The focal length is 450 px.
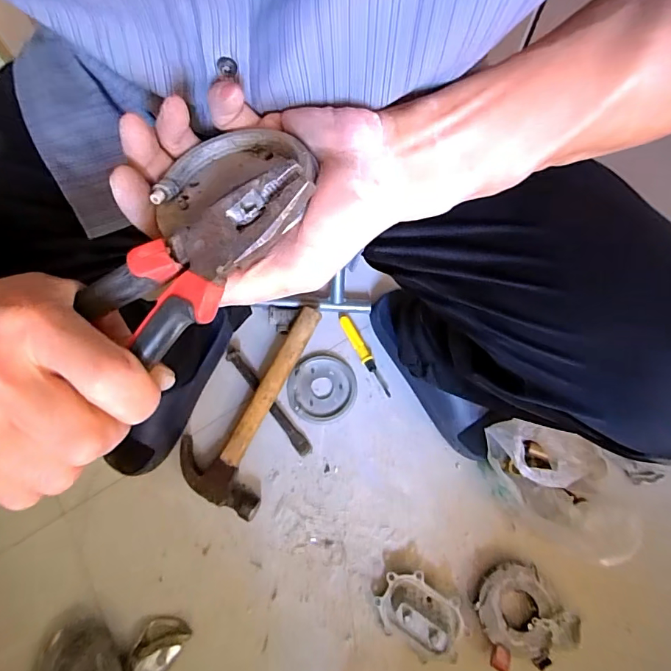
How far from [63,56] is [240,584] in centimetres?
60.6

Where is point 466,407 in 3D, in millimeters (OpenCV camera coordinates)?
(173, 95, 602)

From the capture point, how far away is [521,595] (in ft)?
1.92

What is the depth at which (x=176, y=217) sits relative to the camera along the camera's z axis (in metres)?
0.23

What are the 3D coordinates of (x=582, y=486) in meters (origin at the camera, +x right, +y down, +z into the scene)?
(0.337, 0.205, 0.627)

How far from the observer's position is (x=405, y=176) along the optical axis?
0.22 metres

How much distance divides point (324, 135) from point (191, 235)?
8.4cm

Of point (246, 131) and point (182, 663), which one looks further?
point (182, 663)

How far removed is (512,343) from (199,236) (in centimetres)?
19.7

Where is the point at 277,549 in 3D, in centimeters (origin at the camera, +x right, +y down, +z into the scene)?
(-7.8, 28.6, 61.8)

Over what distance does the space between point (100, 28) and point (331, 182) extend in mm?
152

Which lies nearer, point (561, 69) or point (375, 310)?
point (561, 69)

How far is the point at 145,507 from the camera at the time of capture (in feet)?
2.11

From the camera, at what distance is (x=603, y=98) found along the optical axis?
21.9cm

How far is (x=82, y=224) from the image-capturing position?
31.2 cm

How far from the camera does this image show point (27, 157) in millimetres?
293

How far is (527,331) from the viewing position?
27.1 cm

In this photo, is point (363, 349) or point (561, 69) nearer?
point (561, 69)

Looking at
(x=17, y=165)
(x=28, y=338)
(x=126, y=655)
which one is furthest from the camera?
(x=126, y=655)

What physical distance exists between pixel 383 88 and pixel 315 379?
0.52 meters

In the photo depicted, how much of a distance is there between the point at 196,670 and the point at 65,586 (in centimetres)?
20.1

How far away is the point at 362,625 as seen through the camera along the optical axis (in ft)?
1.92

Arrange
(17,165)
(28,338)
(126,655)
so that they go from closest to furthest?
1. (28,338)
2. (17,165)
3. (126,655)
